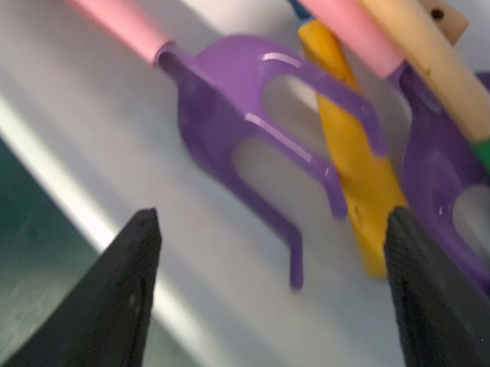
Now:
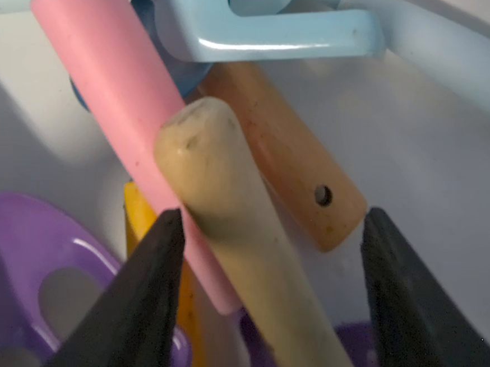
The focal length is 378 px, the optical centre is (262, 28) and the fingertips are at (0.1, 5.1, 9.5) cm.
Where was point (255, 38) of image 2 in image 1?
out of view
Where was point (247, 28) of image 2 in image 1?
out of view
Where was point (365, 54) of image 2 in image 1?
out of view
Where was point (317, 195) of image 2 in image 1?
[433, 13]
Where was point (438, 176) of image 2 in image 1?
out of view
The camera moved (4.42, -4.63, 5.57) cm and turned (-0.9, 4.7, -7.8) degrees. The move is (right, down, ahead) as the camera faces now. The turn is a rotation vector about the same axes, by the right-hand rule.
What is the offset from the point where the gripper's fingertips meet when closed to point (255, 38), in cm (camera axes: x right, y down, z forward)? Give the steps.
Match in image 1: out of view, so can't triangulate
Depth: about 12.1 cm
Right of the camera = (x - centre x) * depth / focal length = (255 - 262) * 12.1 / 378 = -0.2 cm
Down from the camera = (y - centre y) * depth / focal length = (38 - 28) * 12.1 / 378 = 0.3 cm
From the fingertips = (right, down, depth) - fingertips = (-0.2, 0.3, 12.1) - (0.1, 5.1, 9.5) = (-0.3, -4.8, 2.6) cm
Between the fingers? no
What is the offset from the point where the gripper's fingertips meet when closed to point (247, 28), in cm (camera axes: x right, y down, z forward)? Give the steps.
Match in image 1: out of view, so can't triangulate
Depth: about 12.2 cm
Right of the camera = (x - centre x) * depth / focal length = (247 - 262) * 12.2 / 378 = -0.5 cm
Down from the camera = (y - centre y) * depth / focal length = (28 - 28) * 12.2 / 378 = 0.0 cm
From the fingertips = (right, down, depth) - fingertips = (-0.5, 0.0, 12.2) - (0.1, 5.1, 9.5) = (-0.6, -5.1, 2.7) cm
Between the fingers? no
